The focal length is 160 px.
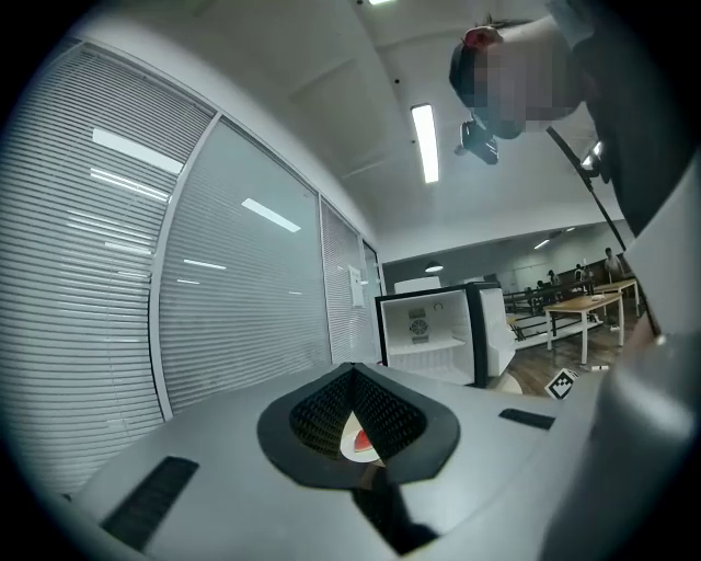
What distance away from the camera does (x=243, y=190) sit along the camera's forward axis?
2.563 feet

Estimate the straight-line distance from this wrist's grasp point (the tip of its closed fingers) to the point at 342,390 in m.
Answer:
0.026

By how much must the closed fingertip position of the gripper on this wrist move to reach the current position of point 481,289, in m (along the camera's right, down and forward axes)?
(0.558, -0.027, 0.497)

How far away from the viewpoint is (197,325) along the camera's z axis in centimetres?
50.6

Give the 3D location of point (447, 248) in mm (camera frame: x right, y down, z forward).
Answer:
(1804, -663, 2785)

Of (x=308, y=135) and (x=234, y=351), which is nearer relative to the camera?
(x=234, y=351)

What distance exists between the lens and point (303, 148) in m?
1.403

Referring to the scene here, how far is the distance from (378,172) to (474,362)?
9.731 feet

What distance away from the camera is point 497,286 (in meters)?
0.737

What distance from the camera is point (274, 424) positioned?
0.048 m

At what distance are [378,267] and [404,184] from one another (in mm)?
1696

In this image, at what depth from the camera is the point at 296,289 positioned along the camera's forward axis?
1078mm

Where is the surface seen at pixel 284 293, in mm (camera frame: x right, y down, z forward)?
(-406, 58, 977)

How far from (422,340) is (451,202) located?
3250mm

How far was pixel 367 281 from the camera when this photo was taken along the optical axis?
236.6 cm

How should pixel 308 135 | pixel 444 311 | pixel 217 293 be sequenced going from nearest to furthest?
pixel 217 293, pixel 444 311, pixel 308 135

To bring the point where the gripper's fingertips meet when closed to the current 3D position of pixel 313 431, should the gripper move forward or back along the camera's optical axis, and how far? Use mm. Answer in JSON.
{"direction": "back", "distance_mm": 43}

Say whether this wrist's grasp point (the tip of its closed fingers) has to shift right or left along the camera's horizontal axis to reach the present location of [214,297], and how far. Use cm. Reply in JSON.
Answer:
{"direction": "left", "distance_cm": 59.2}

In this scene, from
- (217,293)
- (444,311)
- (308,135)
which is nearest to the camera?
(217,293)

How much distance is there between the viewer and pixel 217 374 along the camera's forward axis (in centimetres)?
52.8

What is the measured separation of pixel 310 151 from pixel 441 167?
7.477ft

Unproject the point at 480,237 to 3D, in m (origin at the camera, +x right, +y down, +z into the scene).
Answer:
(2.398, -0.861, 2.539)

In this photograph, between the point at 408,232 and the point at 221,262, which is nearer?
the point at 221,262

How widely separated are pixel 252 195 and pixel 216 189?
234 mm

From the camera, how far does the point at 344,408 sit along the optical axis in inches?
3.61

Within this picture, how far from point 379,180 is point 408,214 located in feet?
3.031

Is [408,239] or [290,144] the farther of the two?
[408,239]
